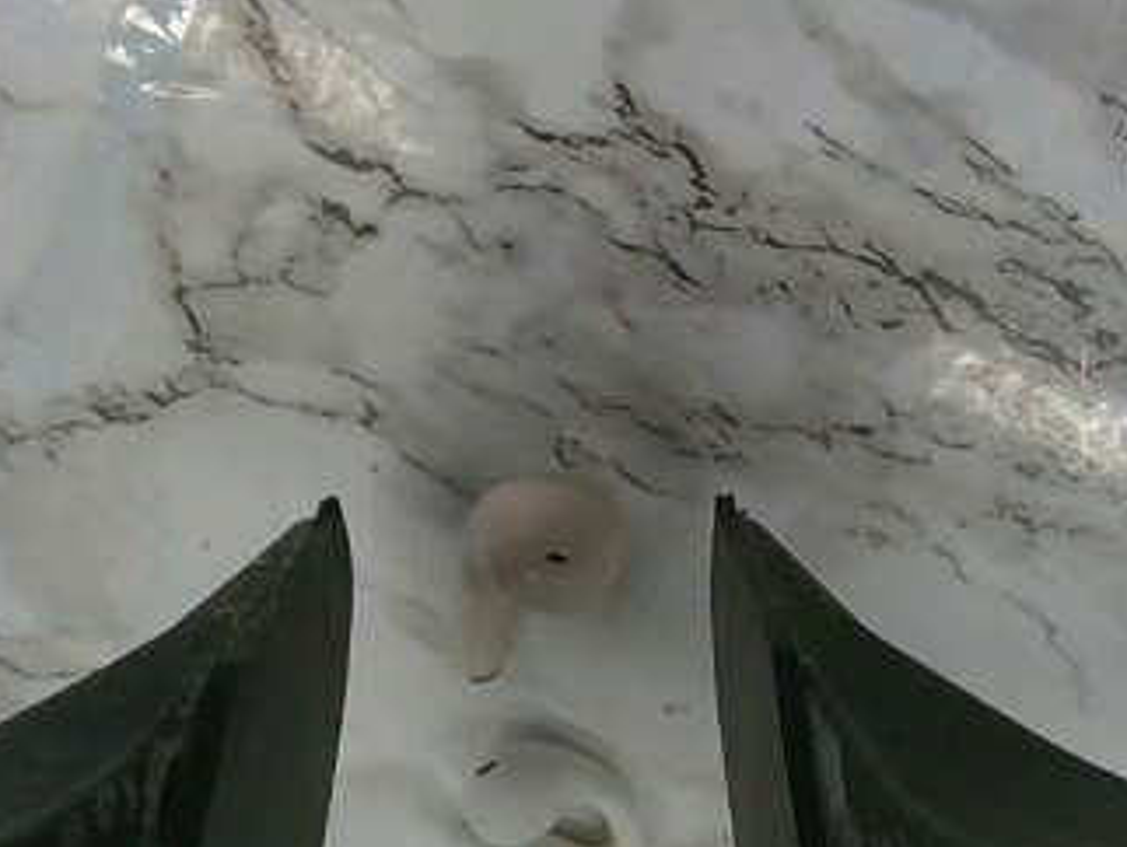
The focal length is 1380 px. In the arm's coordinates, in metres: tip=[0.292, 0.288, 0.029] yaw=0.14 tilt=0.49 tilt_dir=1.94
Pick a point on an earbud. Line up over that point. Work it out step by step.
Earbud: pixel (547, 537)
Going straight down, the gripper lands at: (546, 488)
Error right in the picture ≈ 0.000 m
Error up in the picture ≈ -0.006 m
Picture right, in the arm's axes = (cos(yaw), sin(yaw)) = (cos(0.14), sin(0.14)) = (0.990, 0.140)
Picture up, in the arm's axes = (-sin(yaw), cos(yaw)) = (-0.140, 0.990)
Move = error right × picture right + error up × picture up = 0.000 × (0.990, 0.140) + (-0.006) × (-0.140, 0.990) = (0.001, -0.006) m
Target = tip + move = (0.292, 0.288) + (0.001, -0.006) = (0.293, 0.282) m
Distance to move = √(0.001² + (-0.006)²) = 0.006 m
Lined up already (within 0.02 m)? 0.006 < 0.02, so yes
